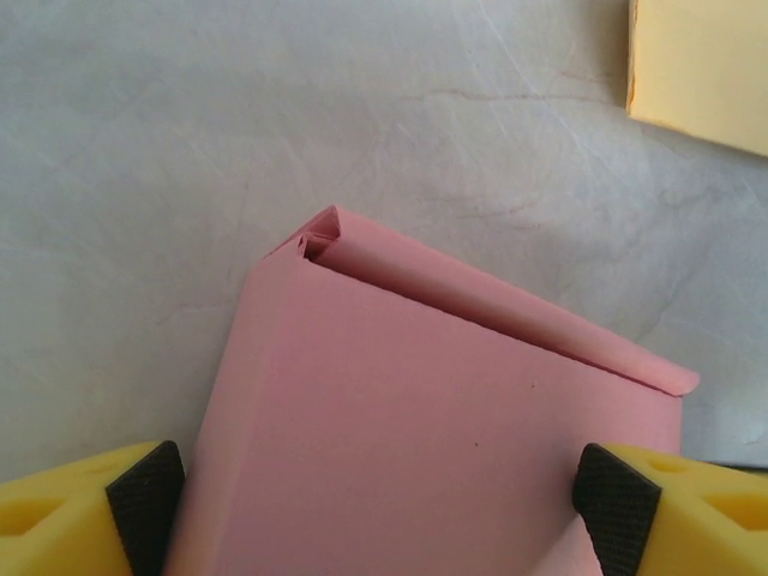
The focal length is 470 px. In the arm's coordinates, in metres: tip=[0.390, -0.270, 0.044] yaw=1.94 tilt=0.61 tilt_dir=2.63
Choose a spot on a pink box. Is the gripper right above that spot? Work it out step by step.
Pink box: pixel (406, 407)
Going straight down, the gripper lands at: (381, 467)
Gap right in the picture ≈ -0.001 m
Gap up in the picture ≈ 0.017 m
Picture right, in the arm's axes = (cos(yaw), sin(yaw)) = (cos(1.94), sin(1.94)) = (-0.361, 0.933)
Picture up, in the arm's axes = (-sin(yaw), cos(yaw)) = (-0.933, -0.361)
Move = gap right × picture right + gap up × picture up = -0.001 × (-0.361, 0.933) + 0.017 × (-0.933, -0.361) = (-0.016, -0.007) m
Target = tip + move = (0.390, -0.270) + (-0.016, -0.007) = (0.374, -0.277) m
Length of the move = √((-0.016)² + (-0.007)²) = 0.017 m
Lined up (within 0.02 m)? 0.017 < 0.02, so yes
